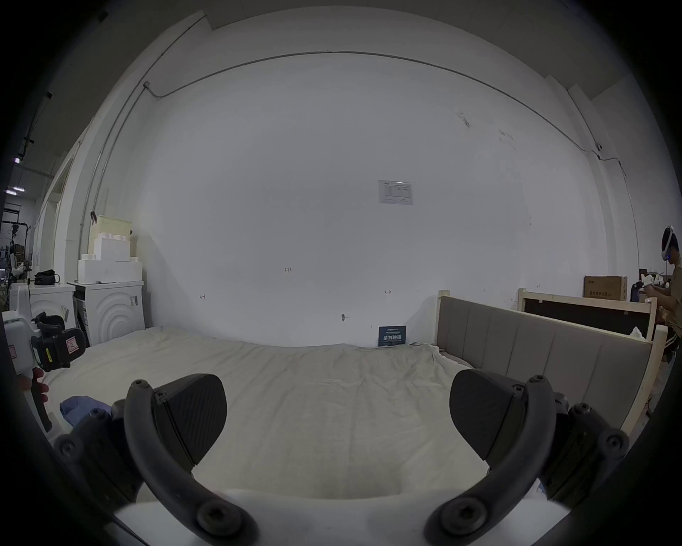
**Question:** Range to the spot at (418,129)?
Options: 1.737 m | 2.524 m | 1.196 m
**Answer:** 1.196 m

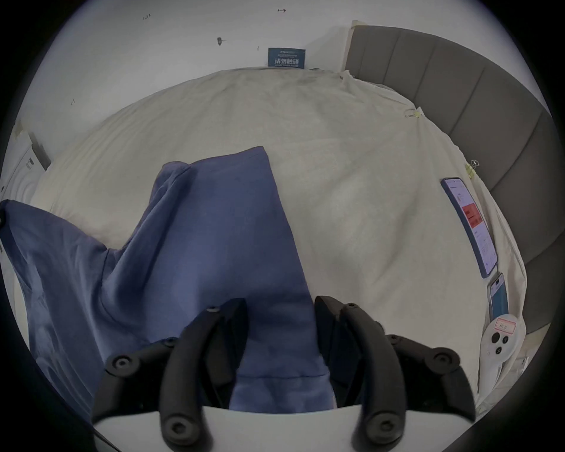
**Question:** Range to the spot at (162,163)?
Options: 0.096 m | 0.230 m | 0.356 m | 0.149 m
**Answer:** 0.149 m

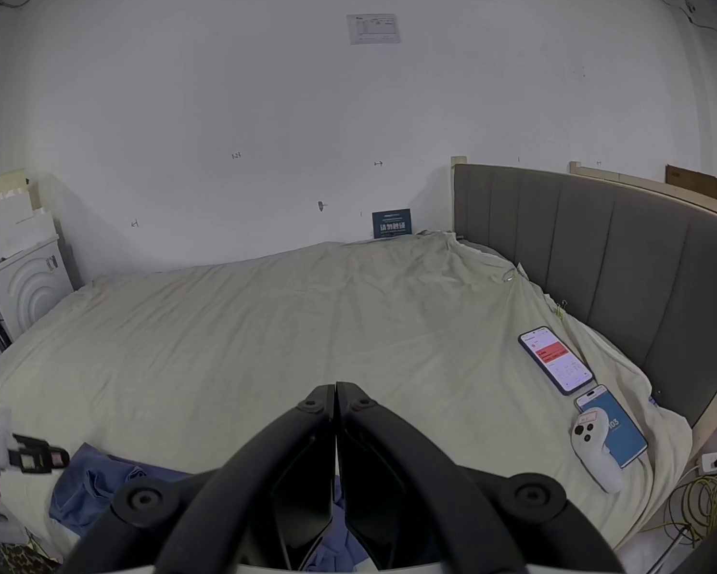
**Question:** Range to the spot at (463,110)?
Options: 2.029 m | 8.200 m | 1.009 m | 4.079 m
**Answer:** 1.009 m

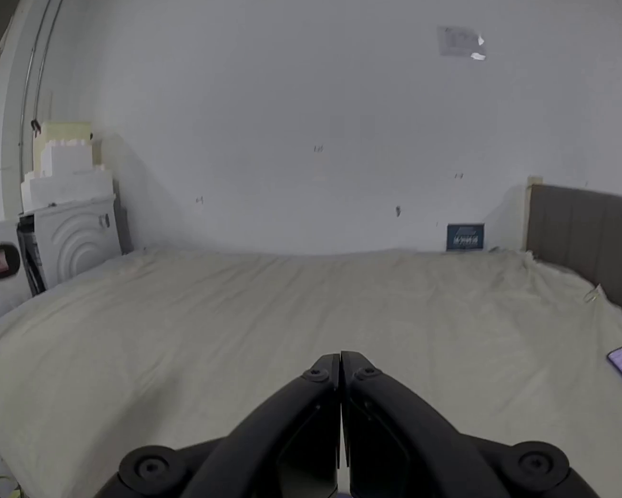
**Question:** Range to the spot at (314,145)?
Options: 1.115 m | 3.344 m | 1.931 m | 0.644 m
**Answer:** 1.115 m

